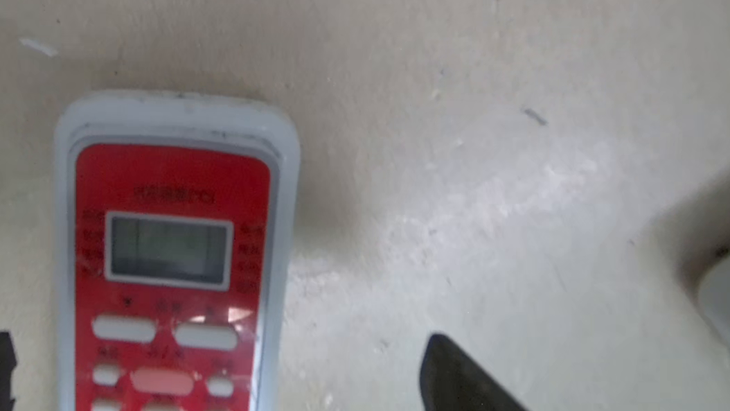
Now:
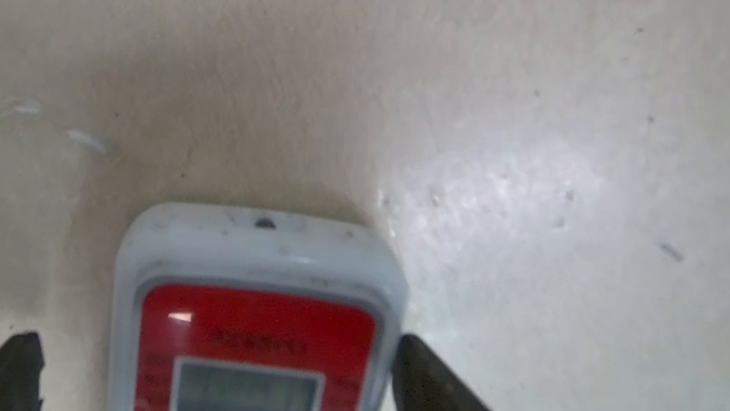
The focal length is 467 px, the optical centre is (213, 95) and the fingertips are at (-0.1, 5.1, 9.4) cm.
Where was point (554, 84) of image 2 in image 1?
out of view
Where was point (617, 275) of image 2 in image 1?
[491, 141]
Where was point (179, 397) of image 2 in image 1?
[112, 251]
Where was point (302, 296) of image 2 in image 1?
[206, 149]
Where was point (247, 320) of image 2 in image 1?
[163, 174]
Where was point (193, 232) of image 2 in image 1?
[115, 100]
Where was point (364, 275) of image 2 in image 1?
[257, 128]
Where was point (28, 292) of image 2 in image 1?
out of view
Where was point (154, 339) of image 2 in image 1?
[87, 196]
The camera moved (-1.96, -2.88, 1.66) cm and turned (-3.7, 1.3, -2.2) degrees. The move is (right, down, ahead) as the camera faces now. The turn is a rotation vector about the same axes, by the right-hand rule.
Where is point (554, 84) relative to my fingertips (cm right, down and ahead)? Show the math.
Same point in image 1: out of view, so can't triangulate
Depth by eye ≈ 8.6 cm
Right of the camera = (x - centre x) * depth / focal length = (554 - 213) * 8.6 / 467 = 6.3 cm
Down from the camera = (y - centre y) * depth / focal length = (84 - 95) * 8.6 / 467 = -0.2 cm
Offset = (right, down, depth) - fingertips = (6.3, -0.2, 8.6) - (-0.1, 5.1, 9.4) = (6.4, -5.3, -0.8) cm
Would closing now pinch that exact spot? no
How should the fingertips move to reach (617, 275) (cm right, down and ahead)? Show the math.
Same point in image 1: (491, 141)
Lens distortion: small
Without the rotation = (491, 141) rotated by (3.7, -1.3, 2.2) degrees = (474, 121)
Disparity in y = 121 - 275 = -154 px
Pixels from centre = 121 - 95 = 26 px
Depth = (focal length * move down - pixels from centre * move ahead) / disparity = (467 * (-2.88) - 26 * 1.66) / (-154) = (-1344.96 - 43.16) / (-154) = -1388.12 / (-154) = 9.0 cm
Right of the camera ≈ 7.8 cm
Down from the camera ≈ 3.2 cm
Offset = (right, down, depth) - fingertips = (7.8, 3.2, 9.0) - (-0.1, 5.1, 9.4) = (7.9, -1.9, -0.4) cm
Would closing now pinch that exact spot? no
